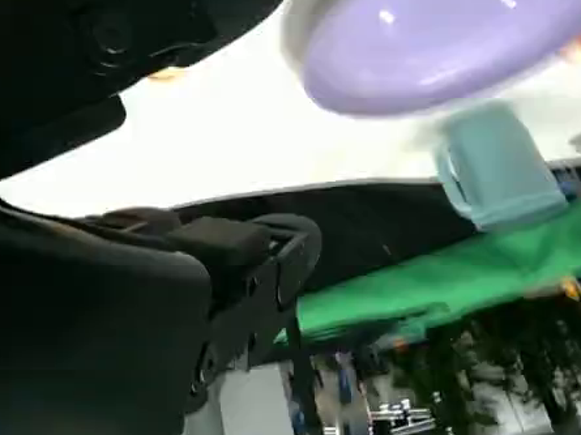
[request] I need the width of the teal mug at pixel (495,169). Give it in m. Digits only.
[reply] 0.089
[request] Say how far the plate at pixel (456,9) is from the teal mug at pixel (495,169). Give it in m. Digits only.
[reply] 0.196
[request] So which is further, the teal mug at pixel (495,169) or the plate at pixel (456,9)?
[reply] teal mug
